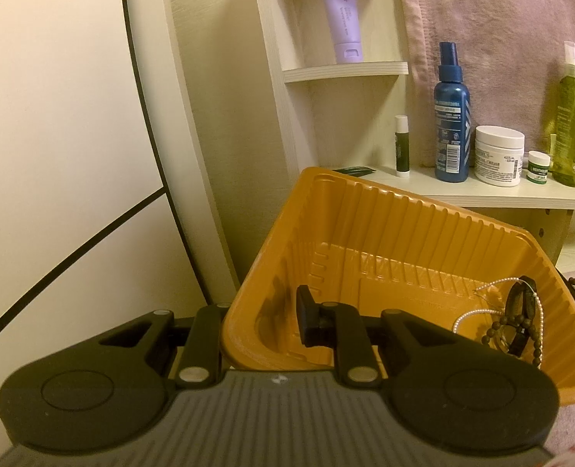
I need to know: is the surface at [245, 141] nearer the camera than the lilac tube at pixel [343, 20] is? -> Nope
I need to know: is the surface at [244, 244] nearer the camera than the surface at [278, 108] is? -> Nope
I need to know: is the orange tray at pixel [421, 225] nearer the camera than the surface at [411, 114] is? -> Yep
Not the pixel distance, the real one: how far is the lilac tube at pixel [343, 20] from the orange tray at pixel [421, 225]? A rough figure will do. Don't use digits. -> Twenty-two centimetres
